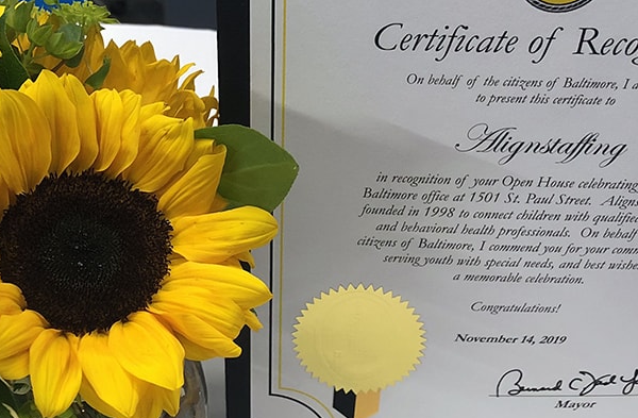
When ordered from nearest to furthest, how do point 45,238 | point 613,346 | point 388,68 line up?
1. point 45,238
2. point 388,68
3. point 613,346

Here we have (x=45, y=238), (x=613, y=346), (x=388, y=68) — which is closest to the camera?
(x=45, y=238)

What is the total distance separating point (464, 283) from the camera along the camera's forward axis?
52cm

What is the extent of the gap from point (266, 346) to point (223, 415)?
98 mm

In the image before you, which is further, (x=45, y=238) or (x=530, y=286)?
(x=530, y=286)

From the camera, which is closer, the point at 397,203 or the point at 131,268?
the point at 131,268

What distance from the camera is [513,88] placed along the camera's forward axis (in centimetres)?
46

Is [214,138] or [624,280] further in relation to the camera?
[624,280]

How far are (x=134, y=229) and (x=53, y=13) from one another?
4.5 inches

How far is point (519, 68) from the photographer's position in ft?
1.49

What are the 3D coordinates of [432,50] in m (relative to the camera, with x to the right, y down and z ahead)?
(0.05, -0.07, 0.45)

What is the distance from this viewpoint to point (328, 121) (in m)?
0.47

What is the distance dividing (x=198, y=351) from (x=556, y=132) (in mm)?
210

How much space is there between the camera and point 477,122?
1.54ft

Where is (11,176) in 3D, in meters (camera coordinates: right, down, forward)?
(-0.12, -0.01, 0.38)

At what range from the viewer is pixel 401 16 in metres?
0.44

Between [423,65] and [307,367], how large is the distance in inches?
7.6

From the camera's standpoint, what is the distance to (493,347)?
1.79ft

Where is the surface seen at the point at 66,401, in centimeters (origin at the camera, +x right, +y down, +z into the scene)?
(-9, 7, 35)

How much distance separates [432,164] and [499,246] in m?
0.06

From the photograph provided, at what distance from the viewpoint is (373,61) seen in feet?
1.48

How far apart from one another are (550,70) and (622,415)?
23cm

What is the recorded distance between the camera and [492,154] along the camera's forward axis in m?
0.48
